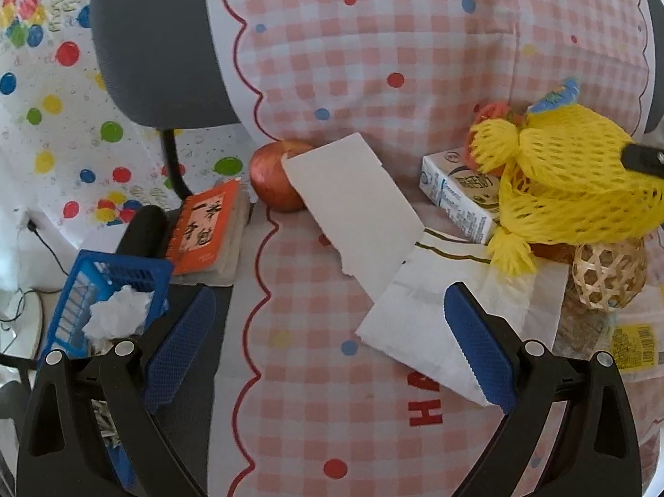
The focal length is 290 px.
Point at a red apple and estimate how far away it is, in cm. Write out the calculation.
Pixel: (275, 182)
Edge pixels: (273, 209), (284, 140)
Size in the image = sqrt((284 - 273)^2 + (209 - 140)^2) = 70 px
True size: about 7.1 cm
Distance from the camera = focal length * true size / size in the image = 290 * 7.1 / 70 = 29.4 cm
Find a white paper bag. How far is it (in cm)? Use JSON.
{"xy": [418, 309], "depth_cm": 19.5}
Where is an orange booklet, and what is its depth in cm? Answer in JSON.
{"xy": [206, 227], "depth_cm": 25.2}
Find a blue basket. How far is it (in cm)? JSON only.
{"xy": [102, 294], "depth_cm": 19.6}
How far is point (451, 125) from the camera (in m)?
0.265
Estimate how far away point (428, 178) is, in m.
0.282
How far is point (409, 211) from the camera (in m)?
0.260
